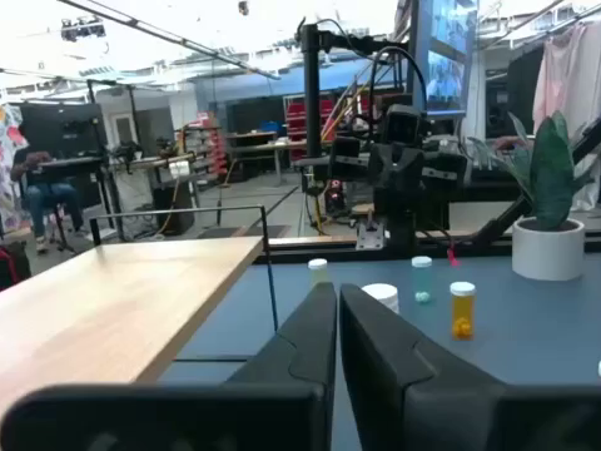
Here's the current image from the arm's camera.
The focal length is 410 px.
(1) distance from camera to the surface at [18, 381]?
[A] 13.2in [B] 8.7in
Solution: B
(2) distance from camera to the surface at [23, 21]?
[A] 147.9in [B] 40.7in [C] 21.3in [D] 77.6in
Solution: A
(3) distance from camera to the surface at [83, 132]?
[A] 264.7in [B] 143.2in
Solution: B
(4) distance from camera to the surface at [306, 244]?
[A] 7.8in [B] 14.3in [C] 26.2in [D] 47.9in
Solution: C
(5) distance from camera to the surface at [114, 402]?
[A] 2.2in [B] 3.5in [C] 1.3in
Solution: C
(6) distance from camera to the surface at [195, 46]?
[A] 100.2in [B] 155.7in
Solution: B
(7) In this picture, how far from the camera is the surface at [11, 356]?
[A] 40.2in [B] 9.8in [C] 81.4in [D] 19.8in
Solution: B
